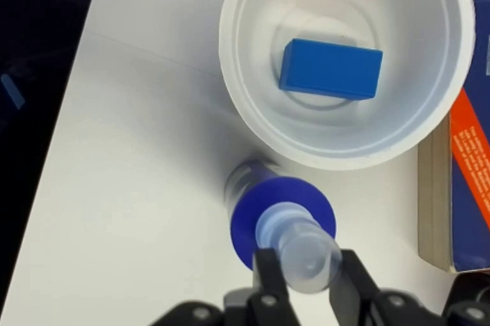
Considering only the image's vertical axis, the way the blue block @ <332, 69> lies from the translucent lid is up.
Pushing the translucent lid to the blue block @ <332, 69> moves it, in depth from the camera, farther
